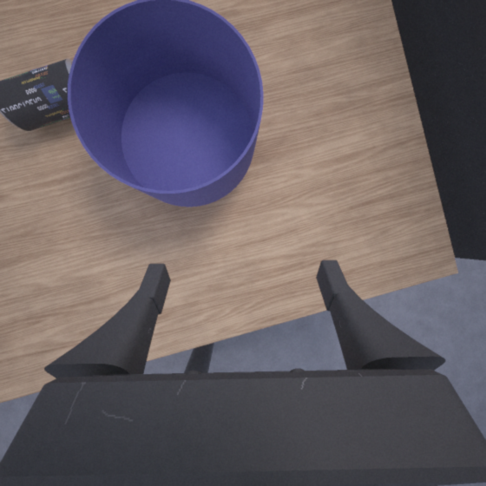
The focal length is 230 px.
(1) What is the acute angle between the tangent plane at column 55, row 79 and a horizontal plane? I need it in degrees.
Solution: 12 degrees
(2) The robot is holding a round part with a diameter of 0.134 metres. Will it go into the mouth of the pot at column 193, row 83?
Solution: yes
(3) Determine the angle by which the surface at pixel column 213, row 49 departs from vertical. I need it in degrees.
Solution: 0 degrees
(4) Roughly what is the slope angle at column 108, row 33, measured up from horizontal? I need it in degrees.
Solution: 90 degrees
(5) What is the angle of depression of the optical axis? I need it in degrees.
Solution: 88 degrees
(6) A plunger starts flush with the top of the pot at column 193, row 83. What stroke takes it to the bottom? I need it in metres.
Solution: 0.118 metres
